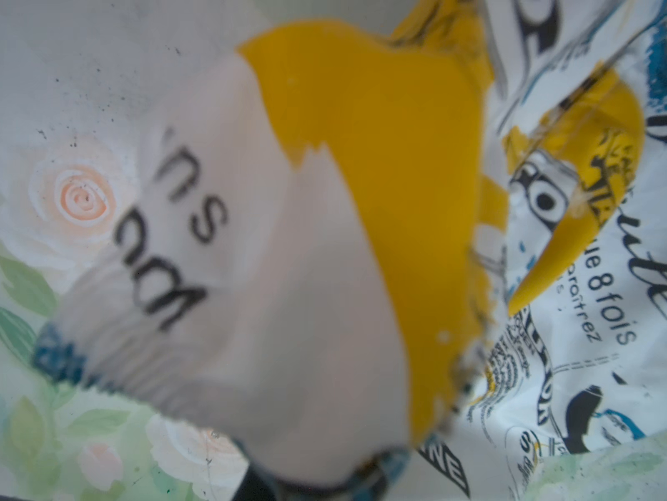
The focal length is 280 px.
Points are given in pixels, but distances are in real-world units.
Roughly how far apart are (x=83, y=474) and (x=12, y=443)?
0.06 meters

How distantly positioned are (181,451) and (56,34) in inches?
10.41

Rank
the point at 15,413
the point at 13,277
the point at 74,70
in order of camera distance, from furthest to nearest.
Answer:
the point at 15,413 > the point at 13,277 > the point at 74,70

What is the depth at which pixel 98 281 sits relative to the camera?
2.11 inches

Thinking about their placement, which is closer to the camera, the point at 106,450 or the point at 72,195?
the point at 72,195

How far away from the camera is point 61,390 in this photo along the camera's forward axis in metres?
0.18

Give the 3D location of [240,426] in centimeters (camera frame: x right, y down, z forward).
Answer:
(-1.9, 3.3, 5.6)

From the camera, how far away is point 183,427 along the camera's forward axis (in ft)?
0.66

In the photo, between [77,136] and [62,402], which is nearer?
[77,136]

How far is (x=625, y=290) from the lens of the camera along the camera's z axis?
0.487 ft

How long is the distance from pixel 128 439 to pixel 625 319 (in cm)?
31.5

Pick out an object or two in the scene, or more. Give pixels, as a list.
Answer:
- printed garment (281, 304)

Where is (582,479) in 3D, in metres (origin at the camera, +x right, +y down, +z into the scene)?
(0.199, 0.173, 0.257)

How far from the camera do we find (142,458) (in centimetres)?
20.5

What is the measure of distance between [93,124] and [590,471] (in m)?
0.43

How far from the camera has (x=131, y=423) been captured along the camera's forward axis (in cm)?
19.6

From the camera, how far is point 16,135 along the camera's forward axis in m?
0.14

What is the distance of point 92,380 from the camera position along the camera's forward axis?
2.12 inches
